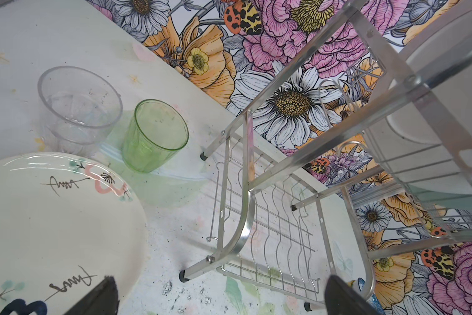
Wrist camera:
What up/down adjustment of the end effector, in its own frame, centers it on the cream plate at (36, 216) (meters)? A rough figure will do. Shift 0.07 m down.
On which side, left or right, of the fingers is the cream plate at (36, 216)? Pretty sure it's left.
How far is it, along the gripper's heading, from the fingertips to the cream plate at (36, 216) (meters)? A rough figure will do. About 0.13 m.
